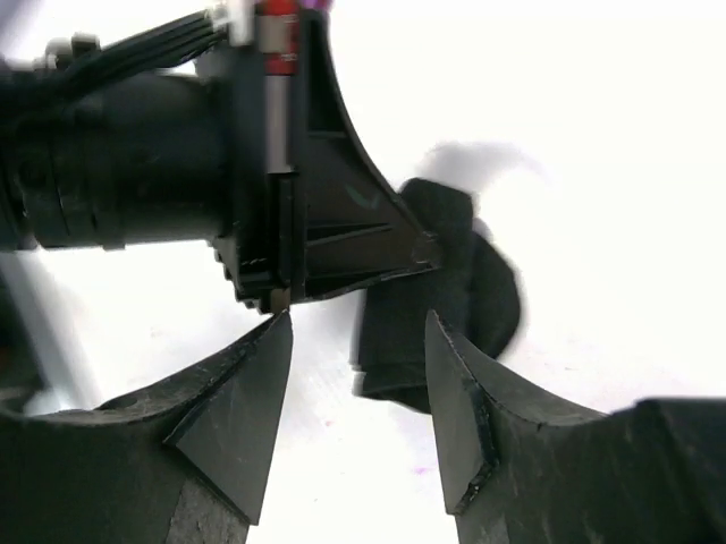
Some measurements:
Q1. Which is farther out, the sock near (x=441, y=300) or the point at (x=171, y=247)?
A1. point at (x=171, y=247)

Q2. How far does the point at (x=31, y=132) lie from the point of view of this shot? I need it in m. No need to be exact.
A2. 0.12

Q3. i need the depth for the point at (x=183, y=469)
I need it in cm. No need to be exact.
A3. 7

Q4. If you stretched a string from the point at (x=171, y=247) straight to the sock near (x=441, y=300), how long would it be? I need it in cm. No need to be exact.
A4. 22

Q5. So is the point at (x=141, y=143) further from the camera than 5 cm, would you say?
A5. yes

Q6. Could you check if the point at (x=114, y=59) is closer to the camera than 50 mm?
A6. no

